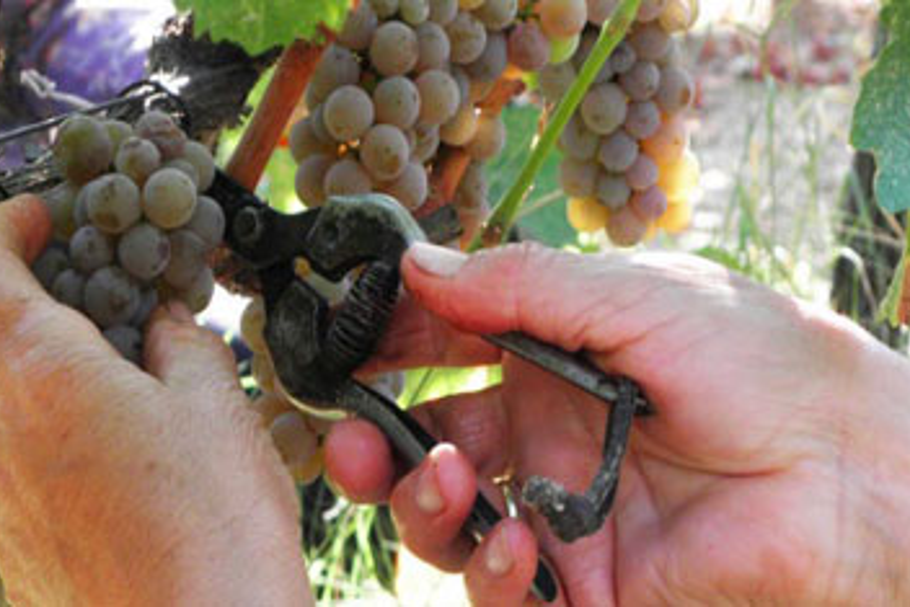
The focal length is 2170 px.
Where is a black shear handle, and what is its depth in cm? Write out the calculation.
Pixel: (417, 455)
Edge pixels: (350, 383), (554, 597)
Apparent size = sqrt((554 - 350)^2 + (597 - 383)^2) = 296 px
Real size ≈ 7.9 cm
Distance = focal length * real size / apparent size = 2170 * 7.9 / 296 = 57.9 cm
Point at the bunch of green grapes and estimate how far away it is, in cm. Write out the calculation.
Pixel: (130, 223)
Edge pixels: (125, 355), (140, 117)
Apparent size = sqrt((140 - 125)^2 + (355 - 117)^2) = 238 px
Real size ≈ 6.3 cm
Distance = focal length * real size / apparent size = 2170 * 6.3 / 238 = 57.4 cm
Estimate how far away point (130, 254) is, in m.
0.566
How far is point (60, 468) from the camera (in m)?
0.548
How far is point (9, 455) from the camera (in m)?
0.559
